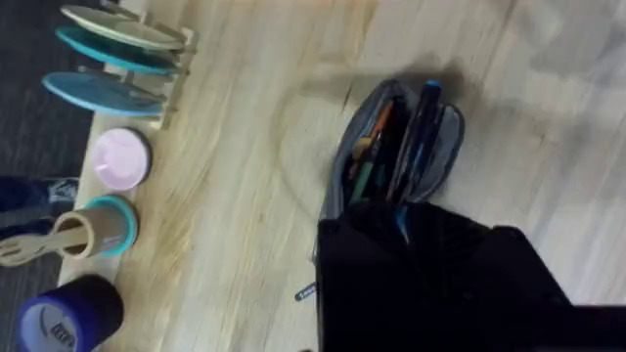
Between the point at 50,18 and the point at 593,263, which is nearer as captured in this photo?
the point at 593,263

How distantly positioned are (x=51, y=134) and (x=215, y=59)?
4.268 ft

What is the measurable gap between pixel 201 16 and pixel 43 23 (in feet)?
4.411

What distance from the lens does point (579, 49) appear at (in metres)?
0.357

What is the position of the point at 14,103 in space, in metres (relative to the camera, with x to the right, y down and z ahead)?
(-1.172, -0.303, 1.410)

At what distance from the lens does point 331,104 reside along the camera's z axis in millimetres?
411

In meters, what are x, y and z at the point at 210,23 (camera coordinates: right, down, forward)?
(-0.120, -0.188, 0.430)

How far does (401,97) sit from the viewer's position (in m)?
0.366

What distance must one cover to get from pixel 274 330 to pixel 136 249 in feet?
0.703

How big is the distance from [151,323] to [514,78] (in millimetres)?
540

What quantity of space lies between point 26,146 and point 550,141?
1723 mm

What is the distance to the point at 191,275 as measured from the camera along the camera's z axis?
1.538 ft

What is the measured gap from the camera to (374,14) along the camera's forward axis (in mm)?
392

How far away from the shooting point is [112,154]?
460 mm

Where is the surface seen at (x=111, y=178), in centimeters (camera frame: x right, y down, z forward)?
(-25.7, -0.2, 46.2)

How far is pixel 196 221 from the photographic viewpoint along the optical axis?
1.508 feet

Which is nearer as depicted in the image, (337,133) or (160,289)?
(337,133)

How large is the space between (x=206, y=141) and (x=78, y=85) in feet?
0.470

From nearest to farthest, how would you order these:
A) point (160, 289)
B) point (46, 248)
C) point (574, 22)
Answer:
1. point (574, 22)
2. point (46, 248)
3. point (160, 289)

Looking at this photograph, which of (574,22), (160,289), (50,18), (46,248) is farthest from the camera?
(50,18)

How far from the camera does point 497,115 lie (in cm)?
37.8

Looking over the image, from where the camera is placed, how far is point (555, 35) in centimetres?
36.1

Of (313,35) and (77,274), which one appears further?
(77,274)
